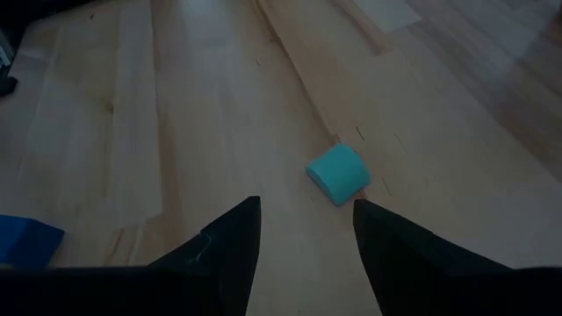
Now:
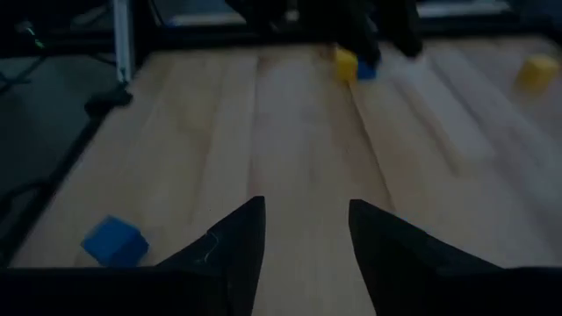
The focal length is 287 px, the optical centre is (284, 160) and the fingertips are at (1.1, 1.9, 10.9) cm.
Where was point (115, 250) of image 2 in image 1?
[9, 246]
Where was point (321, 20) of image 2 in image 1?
out of view
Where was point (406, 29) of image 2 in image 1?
out of view
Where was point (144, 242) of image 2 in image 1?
[57, 230]
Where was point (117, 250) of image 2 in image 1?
[11, 245]
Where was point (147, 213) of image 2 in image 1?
[58, 200]
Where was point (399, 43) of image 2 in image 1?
out of view
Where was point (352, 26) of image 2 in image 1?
out of view
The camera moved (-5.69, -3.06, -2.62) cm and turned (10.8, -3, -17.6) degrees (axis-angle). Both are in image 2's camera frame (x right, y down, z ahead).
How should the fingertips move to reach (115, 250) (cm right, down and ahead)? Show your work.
Same point in image 1: (9, 246)
Lens distortion: small
With the camera's turn undone = (9, 246) rotated by (-10.8, 3, 17.6) degrees = (4, 214)
Parallax in x = 4 - 115 = -111 px
Pixels from centre = 4 - 284 = -280 px
Depth = (focal length * move right - pixels from centre * move ahead) / parallax = (287 * (-5.69) - (-280) * (-2.62)) / (-111) = (-1633.03 - 733.6) / (-111) = -2366.63 / (-111) = 21.3 cm
Right of the camera ~ -12.7 cm
Down from the camera ~ 6.8 cm
Offset = (right, down, depth) - fingertips = (-12.7, 6.8, 21.3) - (1.1, 1.9, 10.9) = (-13.8, 4.9, 10.4) cm
Between the fingers? no
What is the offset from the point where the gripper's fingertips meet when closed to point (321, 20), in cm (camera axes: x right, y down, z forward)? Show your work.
Same point in image 1: out of view, so can't triangulate
Depth ~ 23.5 cm
Right of the camera ~ 3.1 cm
Down from the camera ~ -11.6 cm
Offset = (right, down, depth) - fingertips = (3.1, -11.6, 23.5) - (1.1, 1.9, 10.9) = (2.0, -13.5, 12.6) cm
Between the fingers? no
